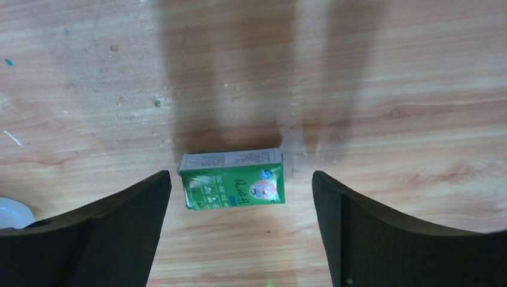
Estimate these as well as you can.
Prompt: Can you estimate how wide the green carton @ x=233, y=185 actually is?
Response: 3.3cm.

Prompt: Need depth of the green carton @ x=233, y=185 from the camera.
Response: 14.2cm.

Prompt: Along its longest axis, how long is the green carton @ x=233, y=185?
Response: 5.5cm.

Prompt: Estimate the distance from the camera to the table @ x=388, y=72.
Response: 11.8cm.

